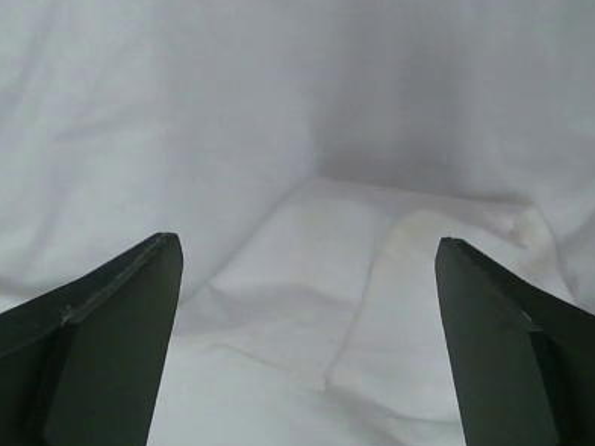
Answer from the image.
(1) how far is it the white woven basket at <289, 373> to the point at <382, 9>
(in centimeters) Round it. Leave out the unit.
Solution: Not found
(2) how far away is the point at <585, 440> from the point at <164, 43>
(in centimeters) Round it. Leave out the unit.
Solution: 25
(3) Point to the white cloth.
Solution: <329, 86>
